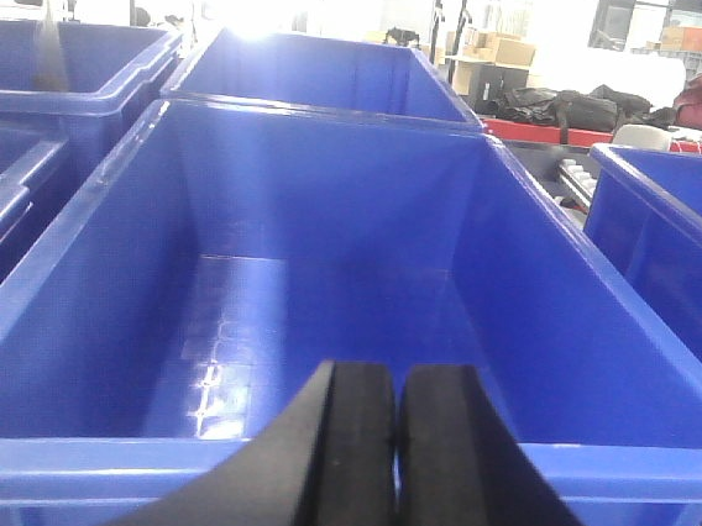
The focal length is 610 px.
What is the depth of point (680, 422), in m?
0.312
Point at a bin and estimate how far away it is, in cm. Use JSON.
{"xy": [383, 83], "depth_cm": 104.2}
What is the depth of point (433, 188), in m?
0.664
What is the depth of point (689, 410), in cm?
30.7
